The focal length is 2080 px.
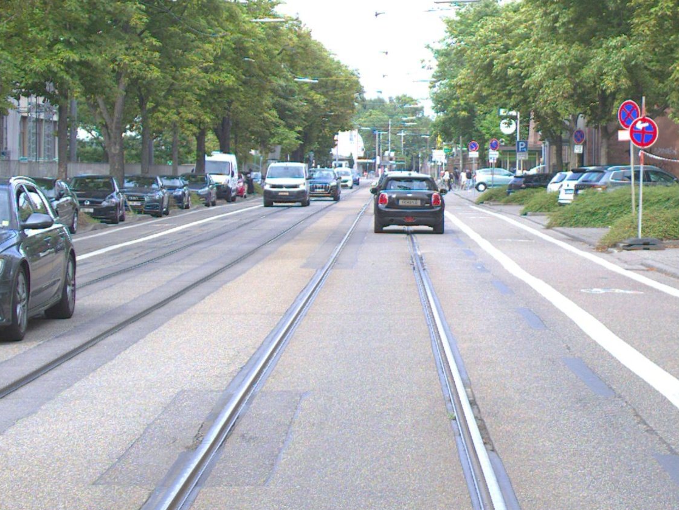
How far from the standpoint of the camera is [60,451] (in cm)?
1111

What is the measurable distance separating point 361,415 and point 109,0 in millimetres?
36407

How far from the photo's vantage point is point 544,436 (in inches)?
470

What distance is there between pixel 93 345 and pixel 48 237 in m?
1.71

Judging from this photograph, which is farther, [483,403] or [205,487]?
[483,403]

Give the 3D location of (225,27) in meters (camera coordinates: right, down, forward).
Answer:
(-4.28, -8.52, 78.30)

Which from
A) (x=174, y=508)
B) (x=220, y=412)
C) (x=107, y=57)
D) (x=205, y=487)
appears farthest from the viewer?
(x=107, y=57)

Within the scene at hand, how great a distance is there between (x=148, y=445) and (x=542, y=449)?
84.9 inches

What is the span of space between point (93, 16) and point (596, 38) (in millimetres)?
28064

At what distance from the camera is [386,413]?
42.8ft

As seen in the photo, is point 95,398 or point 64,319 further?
point 64,319

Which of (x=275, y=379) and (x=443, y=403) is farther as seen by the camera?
(x=275, y=379)

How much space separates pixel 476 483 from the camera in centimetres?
1020

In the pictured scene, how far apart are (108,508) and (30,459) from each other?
165cm

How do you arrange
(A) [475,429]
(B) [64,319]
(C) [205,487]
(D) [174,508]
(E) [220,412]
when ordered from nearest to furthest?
(D) [174,508]
(C) [205,487]
(A) [475,429]
(E) [220,412]
(B) [64,319]

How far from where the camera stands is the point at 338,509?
30.7ft

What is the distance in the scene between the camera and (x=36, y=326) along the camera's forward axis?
18627 millimetres

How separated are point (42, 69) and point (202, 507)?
46.8 m

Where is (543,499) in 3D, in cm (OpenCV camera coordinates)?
(95, 113, 972)

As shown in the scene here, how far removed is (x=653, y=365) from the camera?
1670cm

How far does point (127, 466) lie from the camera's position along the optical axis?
1061cm

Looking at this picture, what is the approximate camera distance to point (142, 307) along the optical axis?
907 inches

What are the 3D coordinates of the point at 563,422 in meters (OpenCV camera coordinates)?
(1.36, 1.01, 12.60)
